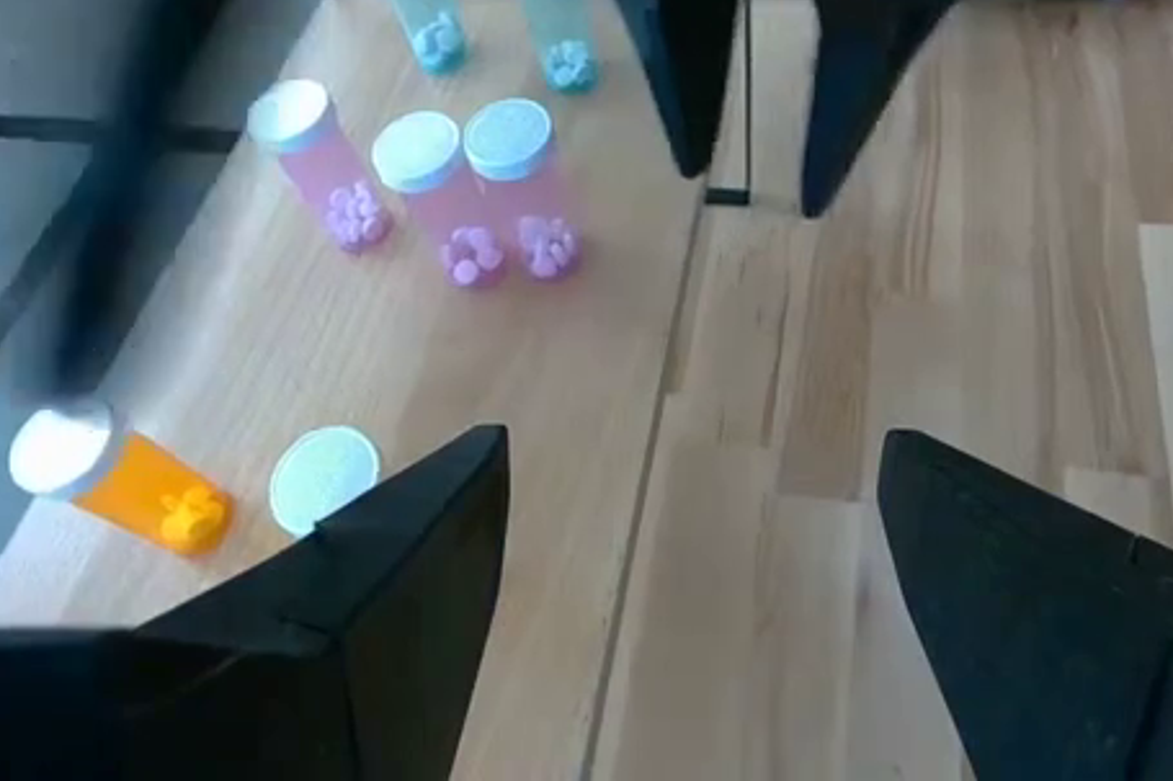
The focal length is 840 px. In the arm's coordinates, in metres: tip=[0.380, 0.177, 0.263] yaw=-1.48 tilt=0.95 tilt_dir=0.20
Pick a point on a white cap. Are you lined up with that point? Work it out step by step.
White cap: at (328, 467)
Going straight down, the gripper lands at: (767, 749)
Gap right in the picture: about -0.091 m
Gap up in the picture: about 0.034 m
Picture right, in the arm's axes = (cos(yaw), sin(yaw)) = (cos(-1.48), sin(-1.48)) = (0.091, -0.996)
Picture up, in the arm's axes = (-sin(yaw), cos(yaw)) = (0.996, 0.091)
Move = gap right * picture right + gap up * picture up = -0.091 * (0.091, -0.996) + 0.034 * (0.996, 0.091) = (0.026, 0.094) m
New position = tip + move = (0.380, 0.177) + (0.026, 0.094) = (0.406, 0.271) m
Length of the move = sqrt(0.026^2 + 0.094^2) = 0.098 m
Lined up (within 0.02 m)? 0.098 >= 0.02, so no
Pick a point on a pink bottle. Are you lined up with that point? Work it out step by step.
Pink bottle: at (295, 127)
Going straight down, the gripper lands at: (767, 749)
Gap right in the picture: about -0.127 m
Gap up in the picture: about 0.151 m
Picture right, in the arm's axes = (cos(yaw), sin(yaw)) = (cos(-1.48), sin(-1.48)) = (0.091, -0.996)
Picture up, in the arm's axes = (-sin(yaw), cos(yaw)) = (0.996, 0.091)
Move = gap right * picture right + gap up * picture up = -0.127 * (0.091, -0.996) + 0.151 * (0.996, 0.091) = (0.139, 0.140) m
New position = tip + move = (0.380, 0.177) + (0.139, 0.140) = (0.519, 0.317) m
Length of the move = sqrt(0.139^2 + 0.140^2) = 0.197 m
Lined up (within 0.02 m)? 0.197 >= 0.02, so no
